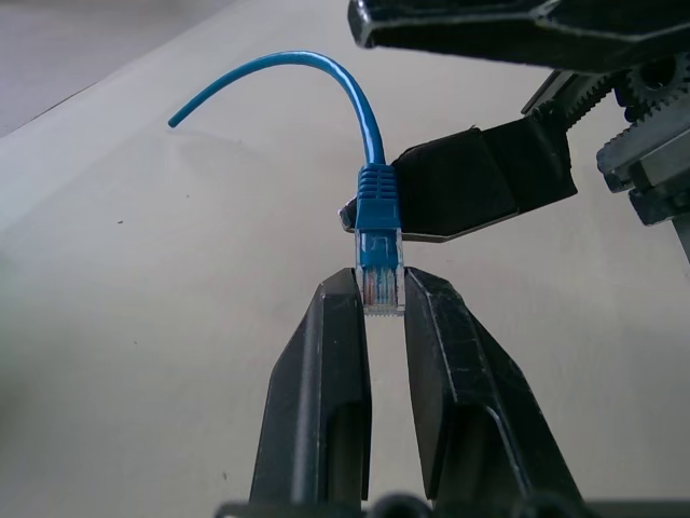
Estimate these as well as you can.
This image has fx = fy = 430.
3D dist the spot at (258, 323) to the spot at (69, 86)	22.1 cm
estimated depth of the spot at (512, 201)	12.3 cm
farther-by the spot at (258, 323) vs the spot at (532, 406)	11.6 cm
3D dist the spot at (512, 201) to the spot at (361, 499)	9.0 cm
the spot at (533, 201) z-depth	12.4 cm
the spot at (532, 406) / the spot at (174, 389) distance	13.1 cm
